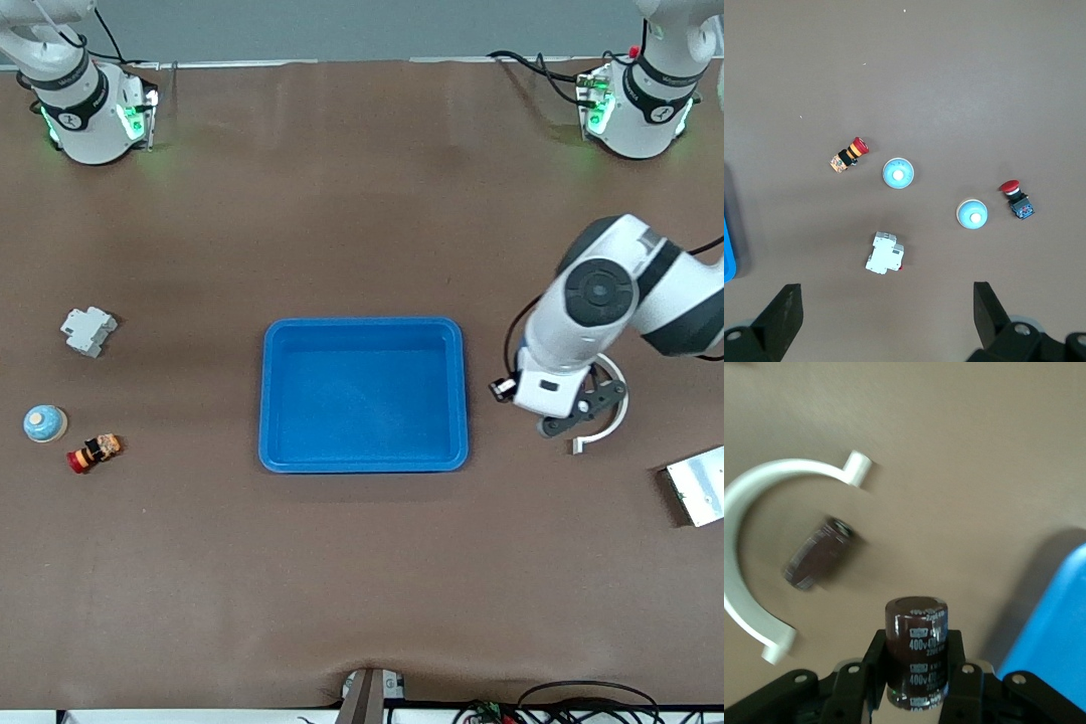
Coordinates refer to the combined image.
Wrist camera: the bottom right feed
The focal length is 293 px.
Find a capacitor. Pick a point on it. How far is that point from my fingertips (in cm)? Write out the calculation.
Where the fingertips would meet: at (917, 656), depth ~ 16.4 cm
Capacitor: at (916, 645), depth ~ 12.8 cm
Forward = object depth - fingertip depth = 12.8 - 16.4 = -3.6 cm
Right of the fingertips ~ 0.1 cm
Down from the fingertips ~ -1.9 cm
Straight-line distance = sqrt(forward**2 + right**2 + down**2) = sqrt((-3.6)**2 + 0.1**2 + (-1.9)**2) = 4.1 cm
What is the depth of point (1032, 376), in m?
0.23
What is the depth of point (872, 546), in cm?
26.0
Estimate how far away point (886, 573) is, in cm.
26.4
